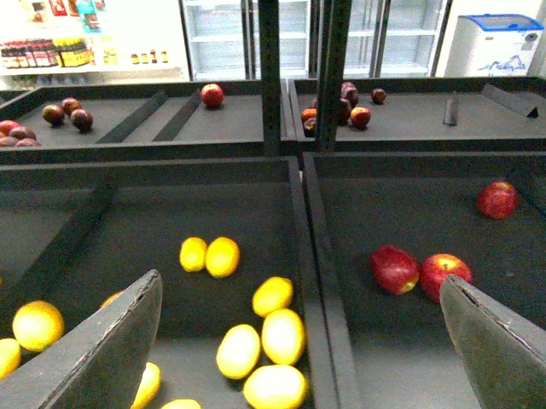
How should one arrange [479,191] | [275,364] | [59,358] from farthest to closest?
[479,191] → [275,364] → [59,358]

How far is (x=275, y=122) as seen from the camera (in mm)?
891

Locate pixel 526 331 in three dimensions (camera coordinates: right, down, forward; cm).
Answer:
(5.6, 2.7, 7.5)

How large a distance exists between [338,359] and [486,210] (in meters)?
0.606

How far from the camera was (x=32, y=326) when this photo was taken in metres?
0.516

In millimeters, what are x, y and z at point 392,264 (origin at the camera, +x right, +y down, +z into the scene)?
(210, 99, 596)

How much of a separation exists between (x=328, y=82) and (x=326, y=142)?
0.160 meters

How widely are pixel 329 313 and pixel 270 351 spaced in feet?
0.345

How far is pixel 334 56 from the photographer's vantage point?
80.6cm

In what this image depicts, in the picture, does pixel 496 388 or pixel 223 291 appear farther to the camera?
pixel 223 291

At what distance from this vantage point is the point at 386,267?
59.9 cm

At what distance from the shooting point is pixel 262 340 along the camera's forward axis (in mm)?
537

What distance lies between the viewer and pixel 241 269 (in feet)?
2.283

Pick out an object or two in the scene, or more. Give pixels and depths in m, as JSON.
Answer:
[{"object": "lemon", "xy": [237, 349], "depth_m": 0.485}]

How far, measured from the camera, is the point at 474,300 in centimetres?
8.6

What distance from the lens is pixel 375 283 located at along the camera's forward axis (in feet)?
2.092

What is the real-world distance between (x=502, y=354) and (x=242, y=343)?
457mm

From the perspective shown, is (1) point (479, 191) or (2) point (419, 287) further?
(1) point (479, 191)
